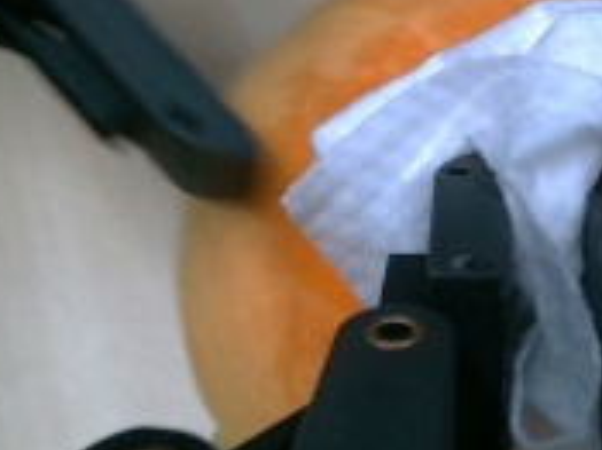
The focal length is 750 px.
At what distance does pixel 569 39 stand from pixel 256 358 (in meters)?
0.058

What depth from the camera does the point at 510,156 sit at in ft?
0.285

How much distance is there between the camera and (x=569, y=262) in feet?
0.270

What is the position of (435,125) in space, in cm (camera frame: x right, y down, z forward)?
(1.6, -1.2, 9.0)

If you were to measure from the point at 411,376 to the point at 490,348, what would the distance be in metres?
0.013

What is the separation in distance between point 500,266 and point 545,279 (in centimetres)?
1.3

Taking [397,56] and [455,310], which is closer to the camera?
[455,310]

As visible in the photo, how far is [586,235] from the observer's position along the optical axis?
8.3 centimetres

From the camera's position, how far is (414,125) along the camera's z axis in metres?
0.090

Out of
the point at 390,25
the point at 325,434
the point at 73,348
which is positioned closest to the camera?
the point at 325,434

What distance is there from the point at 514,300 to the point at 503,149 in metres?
0.020

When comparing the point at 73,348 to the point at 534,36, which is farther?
the point at 73,348

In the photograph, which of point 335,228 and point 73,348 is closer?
point 335,228

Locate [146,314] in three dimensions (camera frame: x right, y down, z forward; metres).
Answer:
(-0.041, 0.024, 0.221)

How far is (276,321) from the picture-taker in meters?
0.096

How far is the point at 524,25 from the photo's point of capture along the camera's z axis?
0.333ft

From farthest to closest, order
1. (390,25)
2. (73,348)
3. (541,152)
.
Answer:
(73,348) > (390,25) > (541,152)

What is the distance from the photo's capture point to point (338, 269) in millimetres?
94

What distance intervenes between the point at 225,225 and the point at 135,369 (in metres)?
0.120

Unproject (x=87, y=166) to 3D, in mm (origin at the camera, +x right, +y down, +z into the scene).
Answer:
(-65, -19, 252)

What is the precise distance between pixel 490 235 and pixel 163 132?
0.056 meters

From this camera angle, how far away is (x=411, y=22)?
10.9 cm

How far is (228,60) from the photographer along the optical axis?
0.884 feet
